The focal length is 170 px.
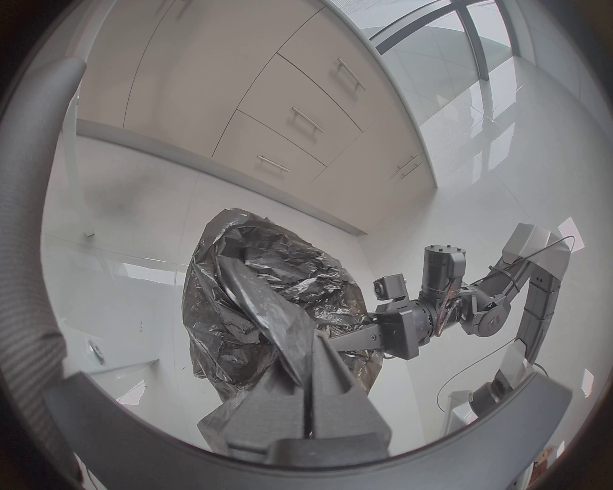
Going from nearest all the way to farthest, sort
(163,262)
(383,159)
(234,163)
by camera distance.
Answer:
(163,262) < (234,163) < (383,159)

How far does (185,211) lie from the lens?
49.7 cm

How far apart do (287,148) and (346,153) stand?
0.267 meters

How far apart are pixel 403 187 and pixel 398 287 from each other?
39.62 inches

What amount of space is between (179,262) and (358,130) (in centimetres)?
81.4

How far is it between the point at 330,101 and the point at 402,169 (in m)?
0.584

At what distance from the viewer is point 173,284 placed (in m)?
0.365

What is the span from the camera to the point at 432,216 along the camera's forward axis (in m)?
1.007

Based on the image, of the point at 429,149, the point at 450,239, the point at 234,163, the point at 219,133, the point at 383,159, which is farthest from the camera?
the point at 429,149

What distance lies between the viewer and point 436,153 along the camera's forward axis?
1.002 metres

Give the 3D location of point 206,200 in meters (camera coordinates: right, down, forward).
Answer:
(-0.402, -0.185, 0.587)

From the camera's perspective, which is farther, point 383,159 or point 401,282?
point 383,159

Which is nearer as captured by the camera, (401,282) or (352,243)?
(401,282)

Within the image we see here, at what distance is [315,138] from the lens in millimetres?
591

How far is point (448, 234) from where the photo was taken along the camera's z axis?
90.8cm

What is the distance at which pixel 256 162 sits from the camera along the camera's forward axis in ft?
2.056

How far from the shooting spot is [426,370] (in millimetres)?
813

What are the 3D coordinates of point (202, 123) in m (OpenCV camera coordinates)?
(-0.360, -0.425, 0.428)

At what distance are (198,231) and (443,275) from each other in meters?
0.641

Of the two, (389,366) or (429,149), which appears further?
(429,149)

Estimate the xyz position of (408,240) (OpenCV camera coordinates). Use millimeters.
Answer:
(762, -44, 1116)

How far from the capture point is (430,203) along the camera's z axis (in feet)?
3.356

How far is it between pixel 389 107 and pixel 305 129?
365 mm
